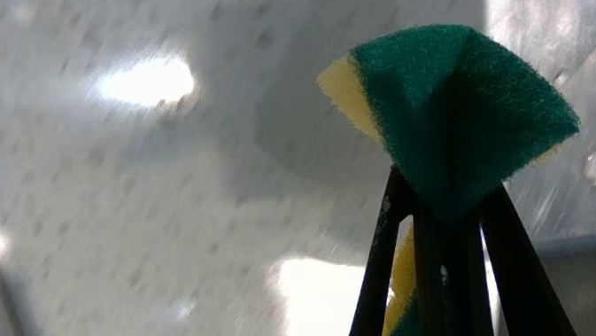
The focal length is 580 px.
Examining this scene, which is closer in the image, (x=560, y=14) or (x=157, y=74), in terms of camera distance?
(x=157, y=74)

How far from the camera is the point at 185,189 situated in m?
0.174

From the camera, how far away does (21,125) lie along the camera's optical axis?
0.540ft

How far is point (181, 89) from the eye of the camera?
0.164 metres

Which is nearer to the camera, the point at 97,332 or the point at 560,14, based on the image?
the point at 97,332

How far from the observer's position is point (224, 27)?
159 mm

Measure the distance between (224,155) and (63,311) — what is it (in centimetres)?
6.9

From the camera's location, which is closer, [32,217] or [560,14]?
[32,217]

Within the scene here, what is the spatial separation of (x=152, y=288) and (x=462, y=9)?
124 mm

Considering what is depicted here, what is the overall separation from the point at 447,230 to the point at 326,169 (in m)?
0.078

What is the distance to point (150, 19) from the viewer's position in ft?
0.516

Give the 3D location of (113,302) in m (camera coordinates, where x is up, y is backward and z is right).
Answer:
(-0.041, -0.185, -0.055)

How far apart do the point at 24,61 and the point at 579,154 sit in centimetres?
38.7

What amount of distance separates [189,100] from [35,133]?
0.133 ft

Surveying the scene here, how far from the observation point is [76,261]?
0.179m

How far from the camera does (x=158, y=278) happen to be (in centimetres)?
18.3

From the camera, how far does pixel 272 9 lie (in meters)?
0.158

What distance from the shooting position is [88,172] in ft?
0.558

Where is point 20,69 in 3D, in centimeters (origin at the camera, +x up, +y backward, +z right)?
(2.5, -16.0, -6.9)

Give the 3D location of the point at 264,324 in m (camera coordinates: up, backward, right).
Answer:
(-0.052, -0.191, -0.010)

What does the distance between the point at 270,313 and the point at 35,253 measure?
7.1cm
